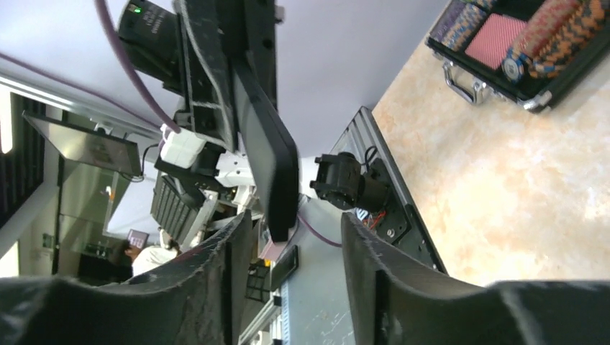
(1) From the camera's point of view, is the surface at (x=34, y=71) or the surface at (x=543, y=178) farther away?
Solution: surface at (x=34, y=71)
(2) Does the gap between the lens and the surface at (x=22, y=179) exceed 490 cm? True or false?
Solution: False.
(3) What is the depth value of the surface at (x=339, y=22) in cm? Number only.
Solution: 68.2
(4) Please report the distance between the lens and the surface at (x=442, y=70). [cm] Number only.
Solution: 57.0
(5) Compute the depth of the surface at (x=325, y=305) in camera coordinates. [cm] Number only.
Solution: 66.5
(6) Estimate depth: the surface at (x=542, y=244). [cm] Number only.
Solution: 33.0
